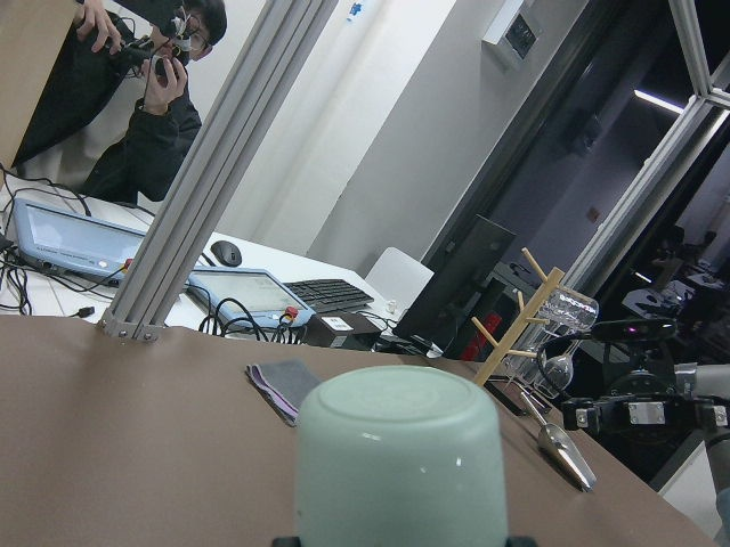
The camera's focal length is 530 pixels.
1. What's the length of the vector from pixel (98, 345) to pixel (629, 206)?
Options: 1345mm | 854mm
1345mm
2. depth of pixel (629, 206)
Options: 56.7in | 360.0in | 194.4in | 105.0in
56.7in
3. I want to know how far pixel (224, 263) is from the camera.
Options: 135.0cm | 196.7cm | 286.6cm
135.0cm
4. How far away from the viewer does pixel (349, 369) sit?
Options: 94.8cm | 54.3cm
94.8cm
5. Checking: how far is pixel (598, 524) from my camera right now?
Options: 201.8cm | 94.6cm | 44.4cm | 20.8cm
94.6cm
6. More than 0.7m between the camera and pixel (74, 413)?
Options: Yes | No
No
